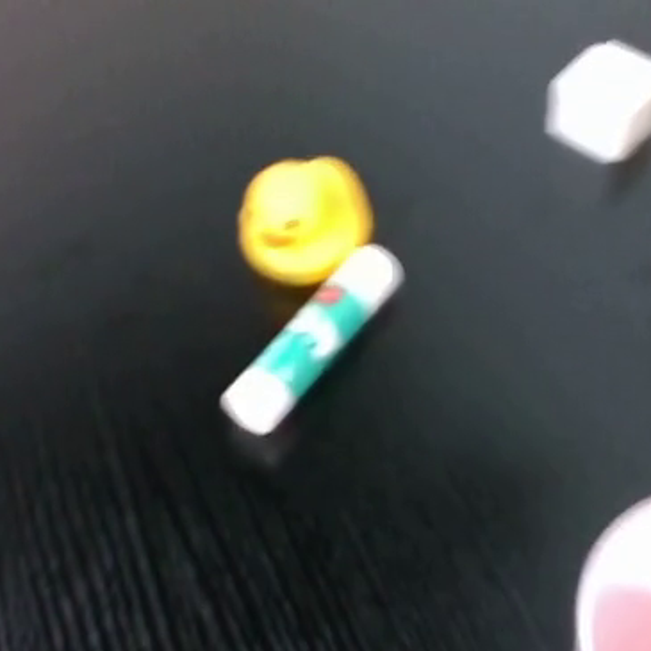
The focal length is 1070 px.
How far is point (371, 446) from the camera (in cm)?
39.3
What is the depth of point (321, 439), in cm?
39.4
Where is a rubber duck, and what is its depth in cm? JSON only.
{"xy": [305, 209], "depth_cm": 41.1}
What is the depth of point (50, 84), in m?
0.483
